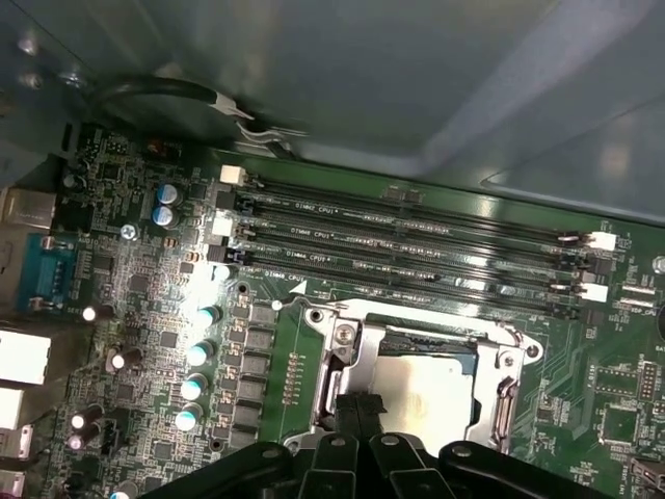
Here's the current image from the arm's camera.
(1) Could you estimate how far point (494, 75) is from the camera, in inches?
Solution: 3.5
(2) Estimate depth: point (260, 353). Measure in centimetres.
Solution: 17.2
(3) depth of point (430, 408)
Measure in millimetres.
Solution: 168
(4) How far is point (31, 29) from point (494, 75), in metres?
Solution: 0.107
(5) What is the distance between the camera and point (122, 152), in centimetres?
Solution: 17.2
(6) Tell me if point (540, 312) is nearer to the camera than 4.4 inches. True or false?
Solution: false
